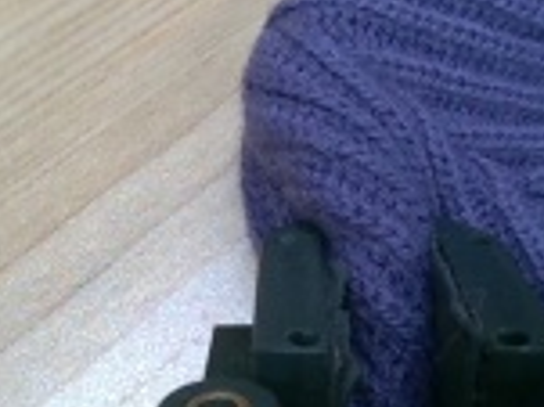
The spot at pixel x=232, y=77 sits 148 mm from the camera.
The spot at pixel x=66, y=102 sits 147 mm from the camera.
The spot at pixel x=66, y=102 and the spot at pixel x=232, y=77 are 31 mm apart.
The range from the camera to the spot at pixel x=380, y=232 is 100 mm.
